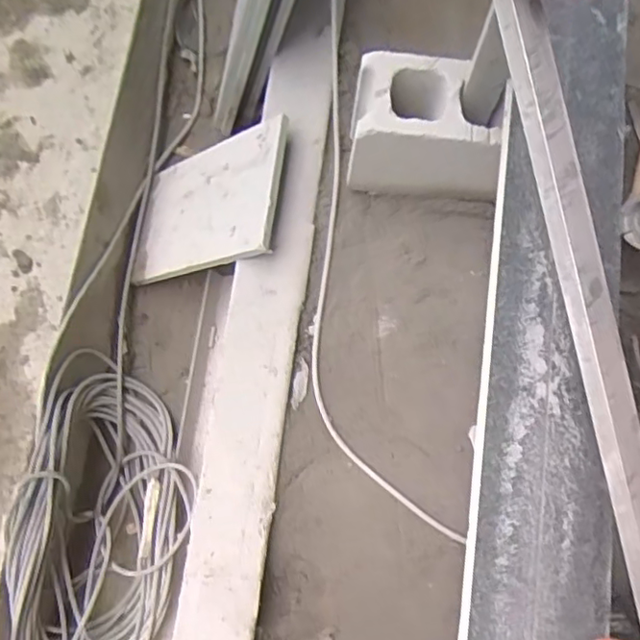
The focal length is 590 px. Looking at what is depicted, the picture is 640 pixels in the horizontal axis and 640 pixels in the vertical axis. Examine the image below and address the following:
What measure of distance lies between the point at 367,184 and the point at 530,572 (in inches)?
26.14

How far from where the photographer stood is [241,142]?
3.494 ft

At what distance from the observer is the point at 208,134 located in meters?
1.367

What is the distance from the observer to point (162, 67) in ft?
4.266

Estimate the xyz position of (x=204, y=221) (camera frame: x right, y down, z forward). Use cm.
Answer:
(-20.9, -17.8, 107.7)

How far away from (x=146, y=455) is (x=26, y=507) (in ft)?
0.764

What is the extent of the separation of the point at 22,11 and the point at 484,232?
0.995 meters

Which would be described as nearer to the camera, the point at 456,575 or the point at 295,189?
the point at 456,575

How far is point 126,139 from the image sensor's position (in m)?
1.208

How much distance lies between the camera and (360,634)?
2.941ft

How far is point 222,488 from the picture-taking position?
907 mm

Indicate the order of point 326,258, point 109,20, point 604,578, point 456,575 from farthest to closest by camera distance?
point 109,20
point 326,258
point 456,575
point 604,578

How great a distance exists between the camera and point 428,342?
100.1cm

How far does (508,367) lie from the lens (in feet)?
2.559

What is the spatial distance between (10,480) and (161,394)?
320 mm

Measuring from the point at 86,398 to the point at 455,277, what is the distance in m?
0.705

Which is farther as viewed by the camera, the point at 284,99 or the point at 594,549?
the point at 284,99

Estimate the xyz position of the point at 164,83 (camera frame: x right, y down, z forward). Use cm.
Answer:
(-34.0, -51.8, 131.3)

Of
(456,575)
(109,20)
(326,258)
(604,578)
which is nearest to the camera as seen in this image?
(604,578)

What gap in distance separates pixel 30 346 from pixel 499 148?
0.842m

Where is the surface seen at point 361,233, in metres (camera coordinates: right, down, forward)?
(0.075, -0.154, 1.068)

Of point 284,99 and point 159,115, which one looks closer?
point 284,99

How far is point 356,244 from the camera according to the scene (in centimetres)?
105.7
